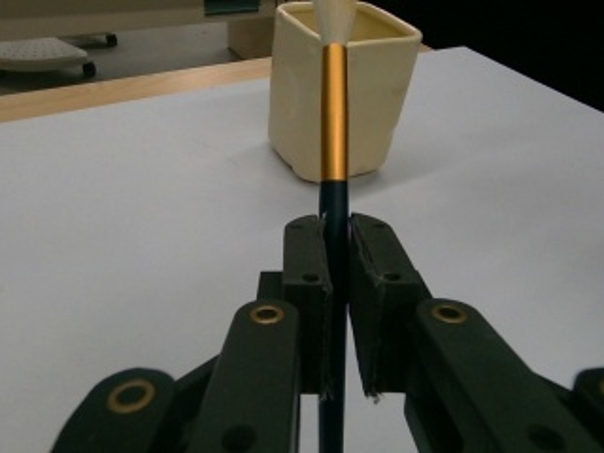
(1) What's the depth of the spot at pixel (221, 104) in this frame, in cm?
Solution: The depth is 39.9 centimetres.
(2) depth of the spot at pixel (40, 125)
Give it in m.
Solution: I'd estimate 0.339 metres.
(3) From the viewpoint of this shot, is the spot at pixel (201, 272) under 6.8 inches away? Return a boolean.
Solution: false
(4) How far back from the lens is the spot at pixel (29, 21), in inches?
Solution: It's 45.5 inches away.
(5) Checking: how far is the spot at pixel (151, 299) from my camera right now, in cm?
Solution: It's about 22.5 centimetres away.
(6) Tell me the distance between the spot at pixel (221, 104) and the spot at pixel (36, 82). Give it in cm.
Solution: That's roughly 162.8 centimetres.
